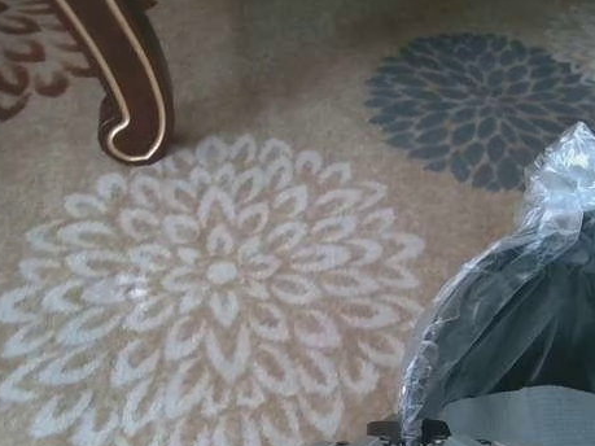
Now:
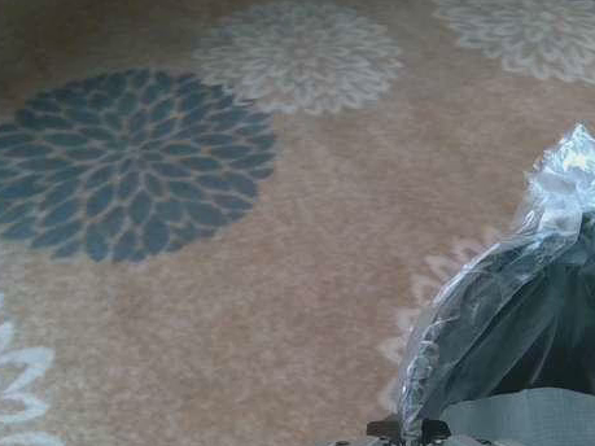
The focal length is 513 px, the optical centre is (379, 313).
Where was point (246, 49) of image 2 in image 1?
[593, 38]
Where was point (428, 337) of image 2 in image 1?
moved
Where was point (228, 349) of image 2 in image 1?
hidden
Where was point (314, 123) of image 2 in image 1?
out of view
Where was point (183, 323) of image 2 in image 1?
hidden
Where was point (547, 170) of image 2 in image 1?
moved
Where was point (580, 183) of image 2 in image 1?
moved
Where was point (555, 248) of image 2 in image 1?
moved
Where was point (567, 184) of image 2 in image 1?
moved
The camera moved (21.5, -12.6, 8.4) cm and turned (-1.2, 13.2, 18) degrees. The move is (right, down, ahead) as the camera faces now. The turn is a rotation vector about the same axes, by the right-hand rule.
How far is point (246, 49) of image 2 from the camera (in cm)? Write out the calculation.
In image 1: (593, 38)
Lens distortion: small
With the camera's turn undone = (593, 38) rotated by (1.2, -13.2, -18) degrees = (377, 4)
Parallax in x = 377 - 246 = 131 px
Pixels from centre = 377 - 379 = -2 px
Depth = (focal length × move right - pixels from centre × move ahead) / parallax = (513 × 21.5 - (-2) × 8.4) / 131 = (11029.5 - (-16.8)) / 131 = 11046.3 / 131 = 84.3 cm
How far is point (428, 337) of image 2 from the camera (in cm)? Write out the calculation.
In image 1: it moved, so can't triangulate
Estimated depth ≈ 19.0 cm
